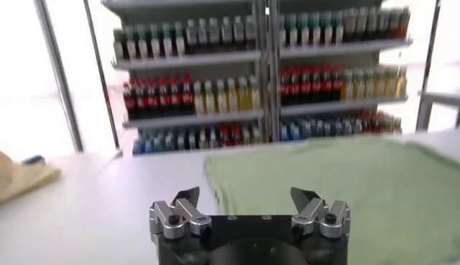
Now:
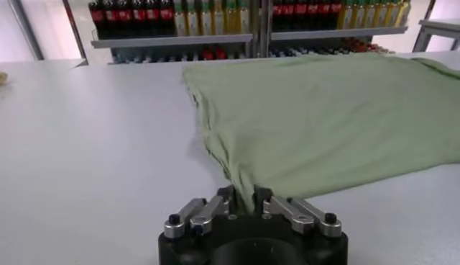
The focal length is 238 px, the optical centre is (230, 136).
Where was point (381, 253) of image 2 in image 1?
out of view
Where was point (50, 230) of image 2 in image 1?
out of view
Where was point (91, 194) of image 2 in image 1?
out of view
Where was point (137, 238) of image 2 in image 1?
out of view
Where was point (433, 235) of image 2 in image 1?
out of view
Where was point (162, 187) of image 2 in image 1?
out of view
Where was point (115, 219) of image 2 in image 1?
out of view
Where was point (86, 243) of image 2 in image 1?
out of view
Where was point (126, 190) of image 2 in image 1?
out of view
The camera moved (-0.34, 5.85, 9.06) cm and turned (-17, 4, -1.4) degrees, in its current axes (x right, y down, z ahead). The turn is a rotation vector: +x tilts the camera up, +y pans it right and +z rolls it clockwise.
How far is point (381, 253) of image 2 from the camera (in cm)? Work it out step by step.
Match in image 1: out of view, so can't triangulate
Depth ≈ 18.3 cm
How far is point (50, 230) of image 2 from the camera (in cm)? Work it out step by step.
Match in image 1: out of view, so can't triangulate
Depth ≈ 20.3 cm
